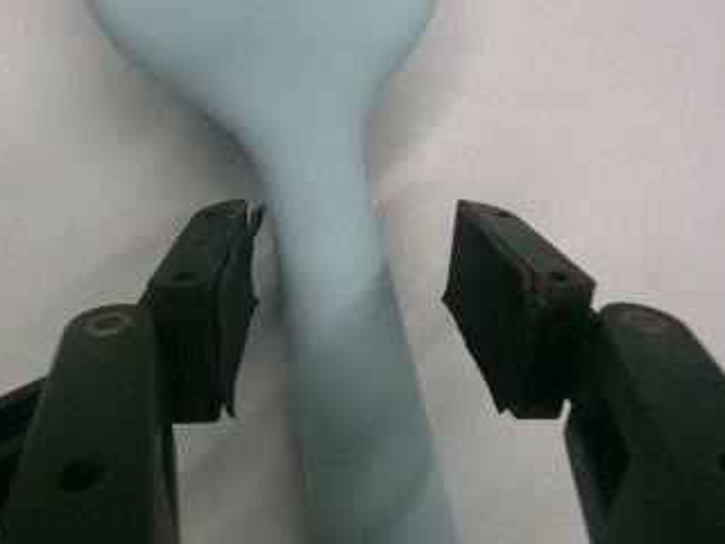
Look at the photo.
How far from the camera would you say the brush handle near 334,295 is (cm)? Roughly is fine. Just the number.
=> 9
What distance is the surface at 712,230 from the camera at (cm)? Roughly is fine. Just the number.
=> 14
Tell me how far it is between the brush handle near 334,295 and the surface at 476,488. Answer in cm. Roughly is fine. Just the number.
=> 7
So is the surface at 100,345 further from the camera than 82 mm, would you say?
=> nope
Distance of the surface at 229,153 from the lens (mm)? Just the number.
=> 118
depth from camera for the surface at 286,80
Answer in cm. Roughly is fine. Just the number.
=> 9
